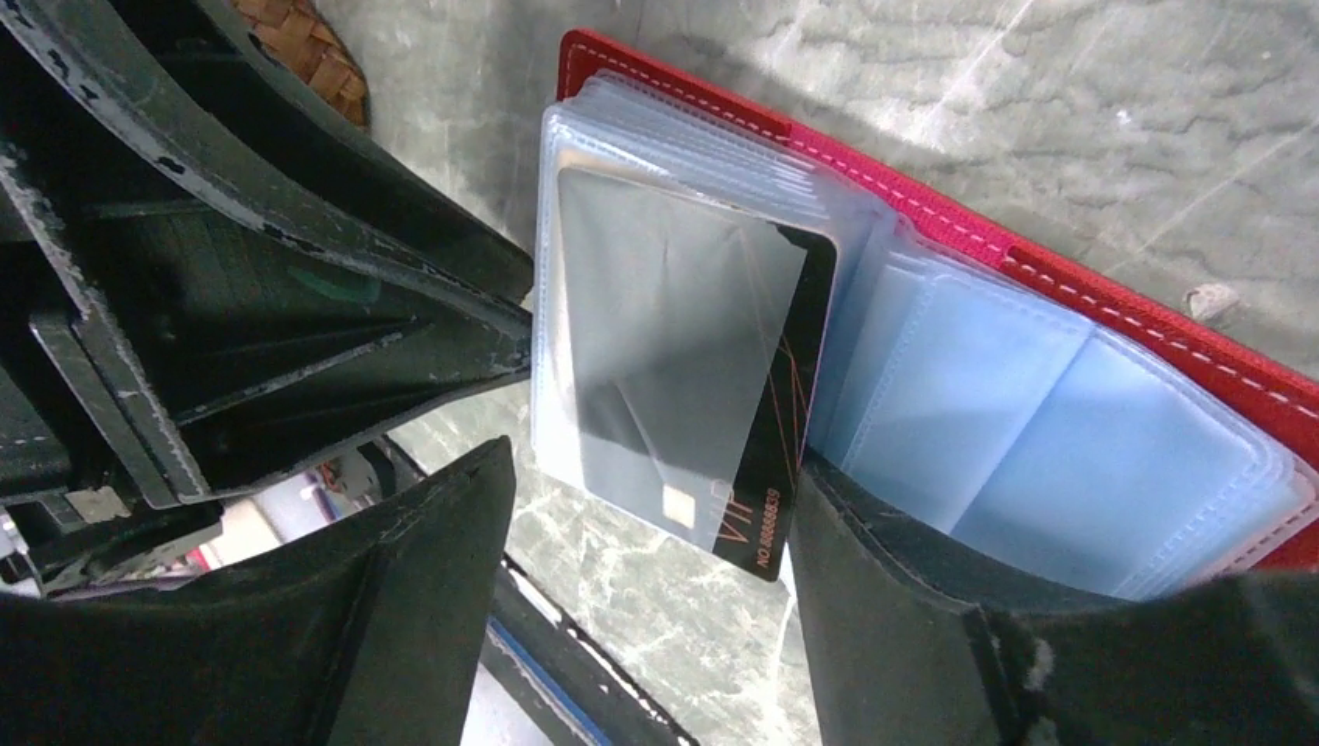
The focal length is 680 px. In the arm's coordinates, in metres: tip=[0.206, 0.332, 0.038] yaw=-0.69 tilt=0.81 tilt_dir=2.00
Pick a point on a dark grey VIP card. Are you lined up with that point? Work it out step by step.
Dark grey VIP card: pixel (699, 280)
Going straight down, the gripper lands at: (647, 453)
Gap right in the picture: about 0.012 m
Gap up in the picture: about 0.044 m
Picture right, in the arm's axes = (cos(yaw), sin(yaw)) = (cos(-0.69), sin(-0.69)) = (0.771, -0.637)
Picture up, in the arm's axes = (-sin(yaw), cos(yaw)) = (0.637, 0.771)
Move = gap right * picture right + gap up * picture up = 0.012 * (0.771, -0.637) + 0.044 * (0.637, 0.771) = (0.037, 0.026) m
Goal = tip + move = (0.206, 0.332) + (0.037, 0.026) = (0.243, 0.358) m
Length of the move = sqrt(0.037^2 + 0.026^2) = 0.045 m
Lined up (within 0.02 m)? 0.045 >= 0.02, so no
